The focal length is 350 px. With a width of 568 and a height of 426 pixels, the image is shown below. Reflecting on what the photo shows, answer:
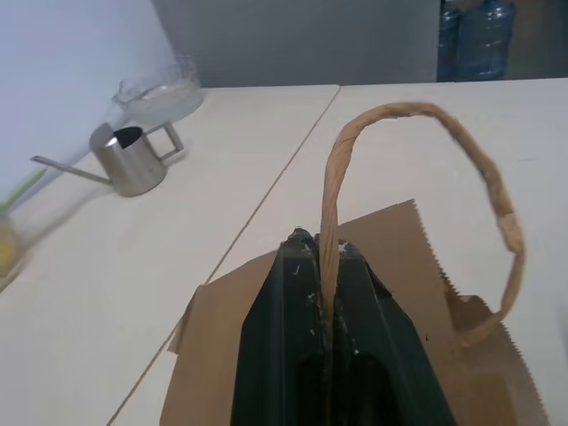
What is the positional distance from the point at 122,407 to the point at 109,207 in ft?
0.92

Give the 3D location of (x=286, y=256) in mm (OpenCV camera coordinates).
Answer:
(0, 9, 77)

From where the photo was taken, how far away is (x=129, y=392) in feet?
0.85

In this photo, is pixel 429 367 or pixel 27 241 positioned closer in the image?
pixel 429 367

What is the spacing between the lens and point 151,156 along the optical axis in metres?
0.46

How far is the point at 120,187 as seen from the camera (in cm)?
45.3

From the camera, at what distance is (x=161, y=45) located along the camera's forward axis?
0.74 meters

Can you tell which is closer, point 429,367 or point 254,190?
point 429,367

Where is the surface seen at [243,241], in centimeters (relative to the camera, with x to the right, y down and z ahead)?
(-4.1, 2.7, 35.5)

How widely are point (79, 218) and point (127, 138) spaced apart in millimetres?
124

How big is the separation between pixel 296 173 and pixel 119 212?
23.2 cm

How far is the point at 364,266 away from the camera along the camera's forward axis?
2.92 inches

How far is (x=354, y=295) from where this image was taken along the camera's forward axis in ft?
0.22

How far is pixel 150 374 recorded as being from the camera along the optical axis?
10.47 inches

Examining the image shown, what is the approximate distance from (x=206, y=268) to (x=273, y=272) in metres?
0.28

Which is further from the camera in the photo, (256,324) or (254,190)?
(254,190)

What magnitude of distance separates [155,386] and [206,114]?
0.47m

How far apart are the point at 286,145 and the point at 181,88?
0.28 m

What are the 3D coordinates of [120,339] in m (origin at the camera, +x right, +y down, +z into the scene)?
(-0.140, 0.106, 0.297)

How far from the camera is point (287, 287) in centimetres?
6.8

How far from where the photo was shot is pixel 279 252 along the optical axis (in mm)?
79
